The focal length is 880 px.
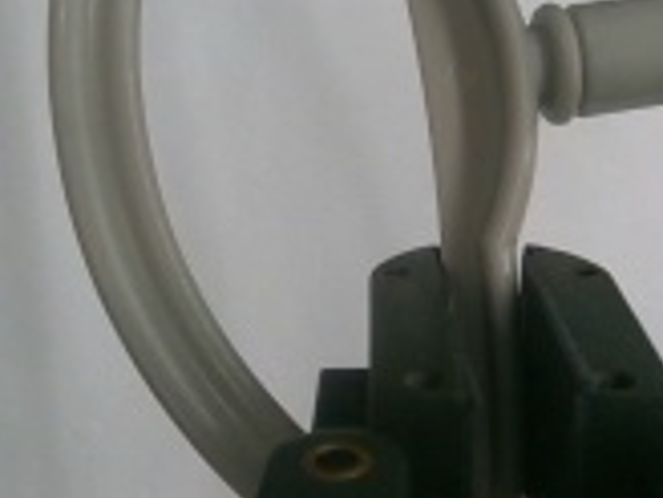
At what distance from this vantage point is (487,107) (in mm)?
115

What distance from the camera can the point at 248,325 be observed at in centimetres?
24.1

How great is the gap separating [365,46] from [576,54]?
0.180 metres

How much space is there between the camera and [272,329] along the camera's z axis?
24.4 centimetres

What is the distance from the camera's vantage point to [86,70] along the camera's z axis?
115mm

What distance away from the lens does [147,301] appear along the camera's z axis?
0.354ft

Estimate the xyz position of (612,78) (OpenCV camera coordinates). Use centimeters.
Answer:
(3.5, -2.1, 10.9)

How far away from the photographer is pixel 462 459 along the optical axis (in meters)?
0.079

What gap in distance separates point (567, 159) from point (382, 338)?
243mm

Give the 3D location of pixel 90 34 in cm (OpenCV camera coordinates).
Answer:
(-3.0, -2.7, 11.6)

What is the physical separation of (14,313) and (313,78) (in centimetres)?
11.2

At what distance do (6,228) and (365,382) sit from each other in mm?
148

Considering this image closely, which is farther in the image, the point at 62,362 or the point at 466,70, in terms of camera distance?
the point at 62,362

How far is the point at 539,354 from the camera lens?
3.66 inches

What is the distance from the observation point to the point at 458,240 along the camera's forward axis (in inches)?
4.58

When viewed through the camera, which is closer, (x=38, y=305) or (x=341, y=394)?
(x=341, y=394)

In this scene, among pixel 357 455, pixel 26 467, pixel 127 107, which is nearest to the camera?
pixel 357 455
